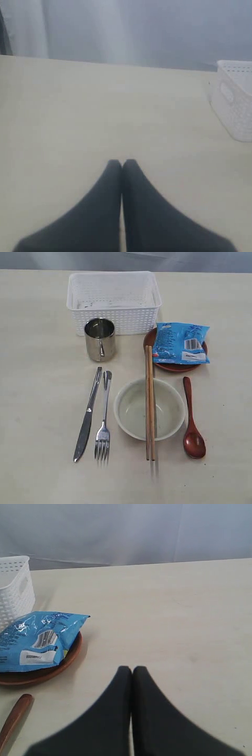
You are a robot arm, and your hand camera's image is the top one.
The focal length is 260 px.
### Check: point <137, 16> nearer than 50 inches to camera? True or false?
true

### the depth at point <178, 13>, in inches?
26.7 inches, roughly.

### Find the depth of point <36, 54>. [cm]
It's about 84.8 centimeters away.

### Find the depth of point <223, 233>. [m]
It's roughly 0.300 meters from the lens.

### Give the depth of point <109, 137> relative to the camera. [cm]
Approximately 42.5 centimeters.

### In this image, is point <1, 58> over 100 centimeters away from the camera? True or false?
false

